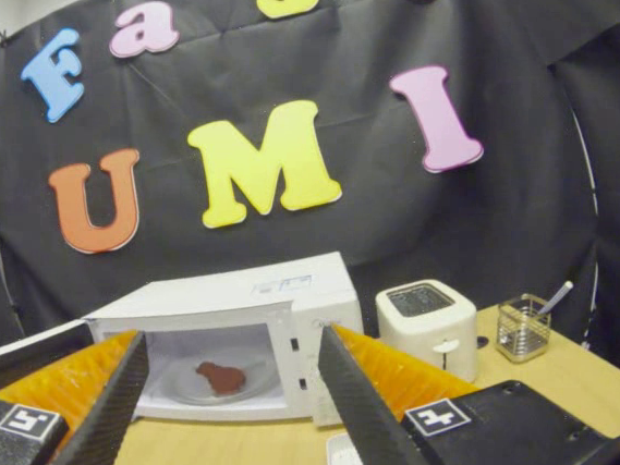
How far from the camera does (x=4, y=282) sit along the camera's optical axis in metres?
0.887

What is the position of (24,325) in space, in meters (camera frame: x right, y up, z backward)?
(-0.970, -0.422, -0.912)

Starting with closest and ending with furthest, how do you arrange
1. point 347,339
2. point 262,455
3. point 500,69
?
point 347,339 → point 262,455 → point 500,69

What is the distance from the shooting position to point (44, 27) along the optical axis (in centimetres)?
82.8

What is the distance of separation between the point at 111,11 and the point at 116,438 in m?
1.336

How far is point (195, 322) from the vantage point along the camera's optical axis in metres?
0.473

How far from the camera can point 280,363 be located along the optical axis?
478 millimetres

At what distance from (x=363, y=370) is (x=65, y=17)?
1.472m

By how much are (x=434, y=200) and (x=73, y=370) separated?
2.885 feet

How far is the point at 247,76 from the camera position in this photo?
87.1cm

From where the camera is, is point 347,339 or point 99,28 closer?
point 347,339

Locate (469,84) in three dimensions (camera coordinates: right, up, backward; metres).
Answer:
(0.466, 0.428, -0.823)

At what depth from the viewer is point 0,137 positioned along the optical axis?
2.843ft

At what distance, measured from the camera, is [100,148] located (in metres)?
0.872

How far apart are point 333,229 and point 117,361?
792 mm

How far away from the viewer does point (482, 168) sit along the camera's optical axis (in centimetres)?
84.7

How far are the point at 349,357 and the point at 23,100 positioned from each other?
1375 mm

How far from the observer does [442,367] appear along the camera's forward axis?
1.545ft

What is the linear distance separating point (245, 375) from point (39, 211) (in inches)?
34.47

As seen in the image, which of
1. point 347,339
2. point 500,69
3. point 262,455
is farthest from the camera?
point 500,69

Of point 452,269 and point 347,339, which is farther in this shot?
point 452,269

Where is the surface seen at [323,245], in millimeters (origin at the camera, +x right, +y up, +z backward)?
(34, -38, -893)
